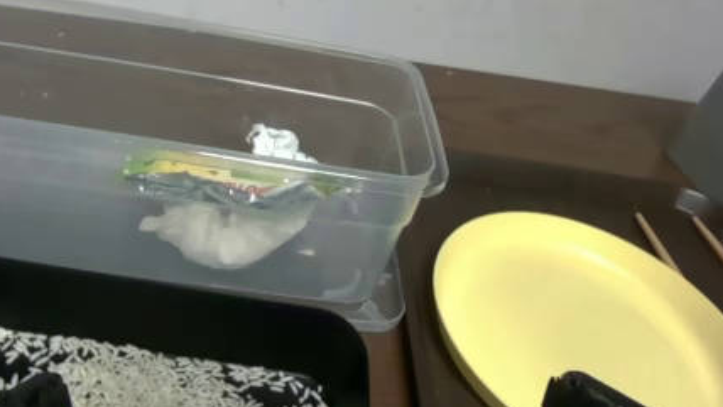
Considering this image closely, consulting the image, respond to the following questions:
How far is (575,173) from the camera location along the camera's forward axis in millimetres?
481

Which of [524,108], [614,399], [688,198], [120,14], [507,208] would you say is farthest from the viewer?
[524,108]

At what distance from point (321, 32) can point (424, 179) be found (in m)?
0.381

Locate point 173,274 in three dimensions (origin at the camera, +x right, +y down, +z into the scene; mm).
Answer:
(-103, 39, 291)

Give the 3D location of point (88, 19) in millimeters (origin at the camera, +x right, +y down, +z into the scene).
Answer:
(-167, -113, 321)

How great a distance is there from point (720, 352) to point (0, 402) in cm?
37.4

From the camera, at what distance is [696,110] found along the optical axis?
0.552 metres

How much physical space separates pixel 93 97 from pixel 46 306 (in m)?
0.166

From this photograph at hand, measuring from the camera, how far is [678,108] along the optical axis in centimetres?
68.0

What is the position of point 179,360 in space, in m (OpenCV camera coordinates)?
(-0.089, 0.077, 0.259)

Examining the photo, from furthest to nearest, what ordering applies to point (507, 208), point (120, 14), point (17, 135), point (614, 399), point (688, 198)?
point (688, 198)
point (507, 208)
point (120, 14)
point (17, 135)
point (614, 399)

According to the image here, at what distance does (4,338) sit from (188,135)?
18.0cm

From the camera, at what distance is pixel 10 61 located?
32.9 centimetres

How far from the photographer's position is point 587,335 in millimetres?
338

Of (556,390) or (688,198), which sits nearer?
(556,390)

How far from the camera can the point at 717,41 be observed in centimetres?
65.9

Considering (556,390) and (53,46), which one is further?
(53,46)

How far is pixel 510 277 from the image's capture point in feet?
1.184

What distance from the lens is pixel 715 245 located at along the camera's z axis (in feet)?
1.455

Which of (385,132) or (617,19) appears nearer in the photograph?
(385,132)

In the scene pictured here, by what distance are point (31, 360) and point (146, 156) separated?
11.0 centimetres

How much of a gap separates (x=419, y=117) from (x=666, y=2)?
47.0 cm

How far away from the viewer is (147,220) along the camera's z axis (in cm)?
26.3
